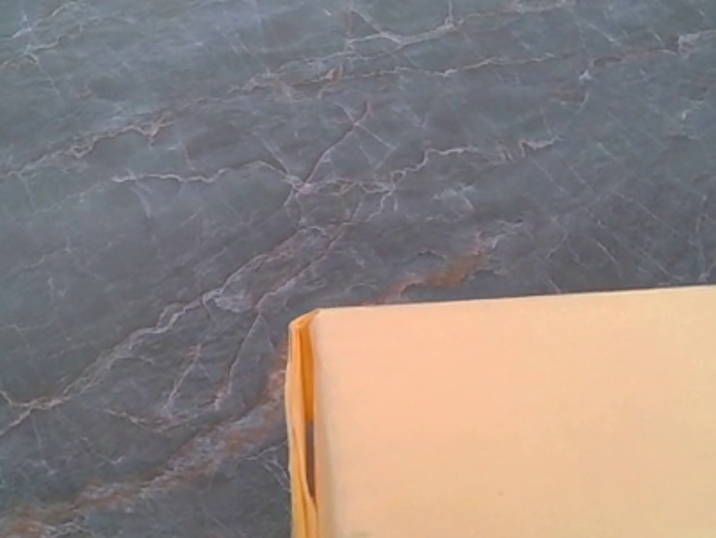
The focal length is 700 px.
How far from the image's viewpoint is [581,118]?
262mm

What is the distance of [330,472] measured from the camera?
0.06 metres

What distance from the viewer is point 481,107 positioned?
0.844 feet

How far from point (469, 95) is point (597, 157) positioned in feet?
0.16

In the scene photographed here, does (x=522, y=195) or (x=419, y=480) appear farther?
(x=522, y=195)

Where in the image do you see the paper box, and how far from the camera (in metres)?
(608, 444), 0.067 metres

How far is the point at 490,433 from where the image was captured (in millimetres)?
67

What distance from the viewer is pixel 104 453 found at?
16.9cm

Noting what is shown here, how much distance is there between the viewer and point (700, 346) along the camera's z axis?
0.08m

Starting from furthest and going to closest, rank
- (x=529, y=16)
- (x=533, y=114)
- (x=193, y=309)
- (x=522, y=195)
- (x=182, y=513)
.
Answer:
1. (x=529, y=16)
2. (x=533, y=114)
3. (x=522, y=195)
4. (x=193, y=309)
5. (x=182, y=513)

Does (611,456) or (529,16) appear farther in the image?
(529,16)

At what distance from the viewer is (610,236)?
9.18 inches

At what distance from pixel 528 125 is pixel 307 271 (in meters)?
0.10

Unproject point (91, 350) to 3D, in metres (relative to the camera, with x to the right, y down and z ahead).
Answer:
(-0.072, 0.022, 0.184)

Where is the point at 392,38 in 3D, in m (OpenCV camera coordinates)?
(0.013, -0.086, 0.271)

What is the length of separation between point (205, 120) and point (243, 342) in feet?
0.28

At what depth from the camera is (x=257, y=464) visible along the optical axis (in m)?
0.17
